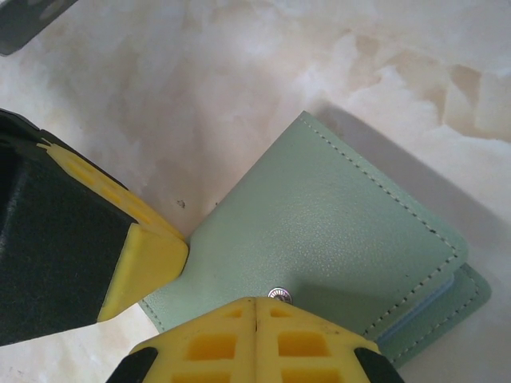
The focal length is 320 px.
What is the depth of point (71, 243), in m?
0.089
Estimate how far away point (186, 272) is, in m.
0.125
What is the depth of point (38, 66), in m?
0.214
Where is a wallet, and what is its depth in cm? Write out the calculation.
Position in the image: (314, 223)
Endpoints: (215, 207), (407, 360)
Apparent size = √((407 - 215)² + (360 - 207)²) = 246 px
Actual size ≈ 8.2 cm
Depth = focal length × actual size / apparent size = 320 × 8.2 / 246 = 10.7 cm
